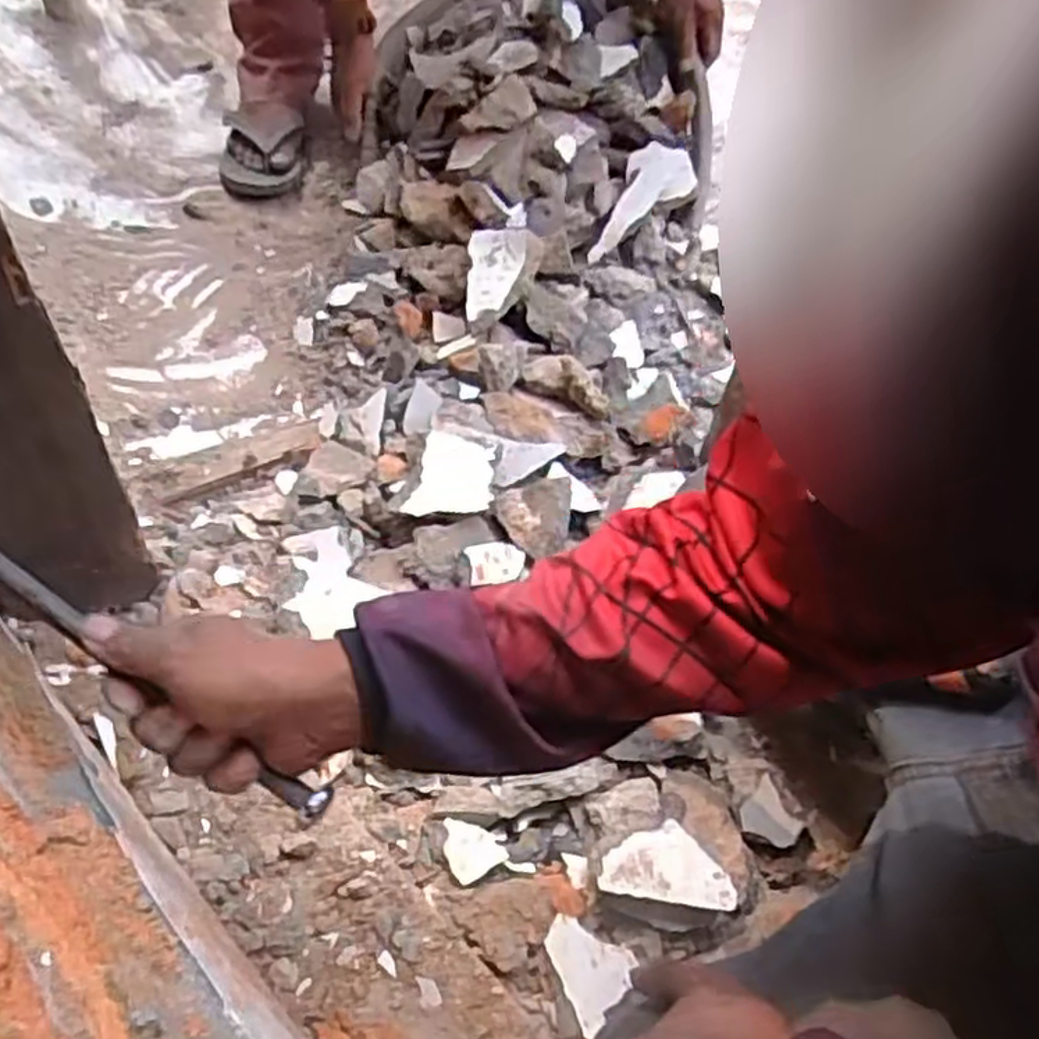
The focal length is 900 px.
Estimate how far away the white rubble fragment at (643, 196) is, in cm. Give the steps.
Edge pixels: (587, 257), (697, 180)
Actual span ≈ 15.5 cm
Apparent span = √((697 − 587)² + (257 − 180)²) = 134 px
Depth = focal length × actual span / apparent span = 900 × 15.5 / 134 = 104.1 cm
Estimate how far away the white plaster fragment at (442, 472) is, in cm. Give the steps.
Edge pixels: (401, 502), (491, 502)
Actual span ≈ 8.0 cm
Apparent span = 491 − 401 = 90 px
Depth = focal length × actual span / apparent span = 900 × 8.0 / 90 = 80.0 cm
